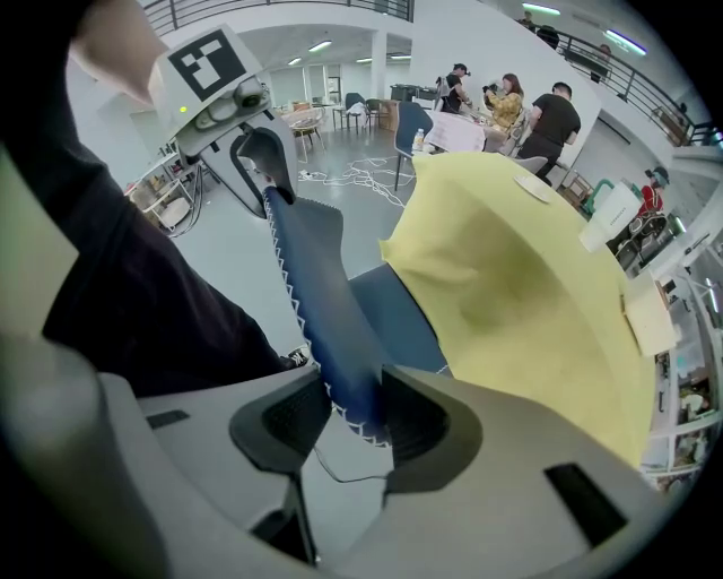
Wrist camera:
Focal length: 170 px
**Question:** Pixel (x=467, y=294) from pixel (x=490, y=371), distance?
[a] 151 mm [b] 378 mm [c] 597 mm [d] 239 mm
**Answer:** [d]

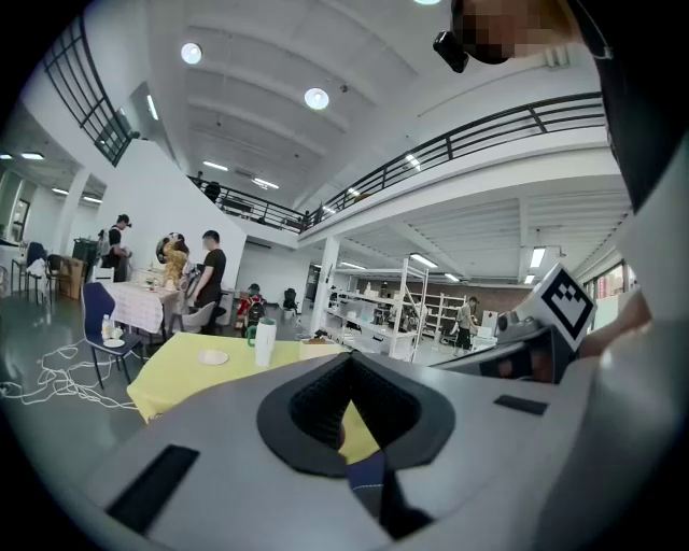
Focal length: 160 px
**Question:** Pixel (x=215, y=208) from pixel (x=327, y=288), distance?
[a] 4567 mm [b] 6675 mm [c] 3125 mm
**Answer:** [c]

